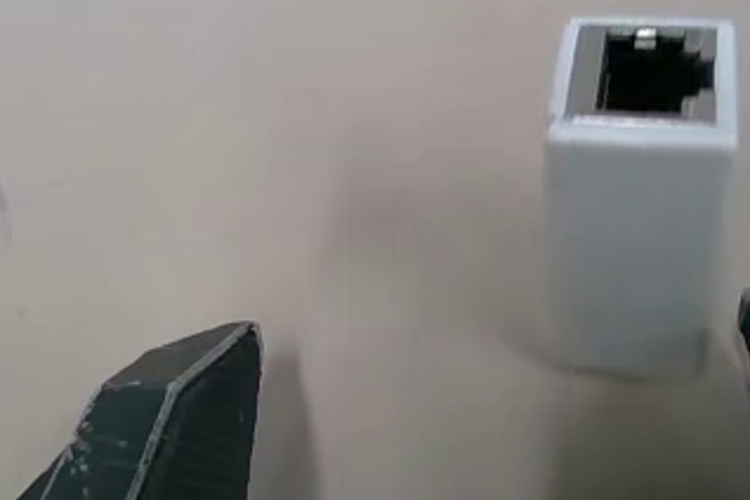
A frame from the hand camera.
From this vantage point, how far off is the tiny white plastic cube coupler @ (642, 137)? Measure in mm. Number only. 86
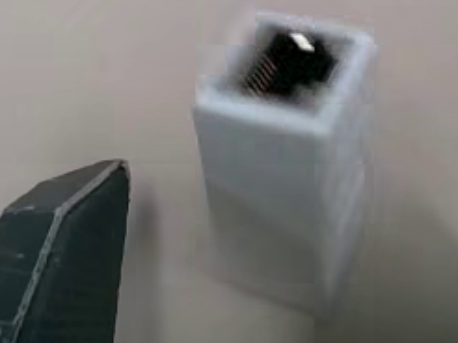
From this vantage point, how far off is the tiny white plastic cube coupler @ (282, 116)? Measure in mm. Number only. 85
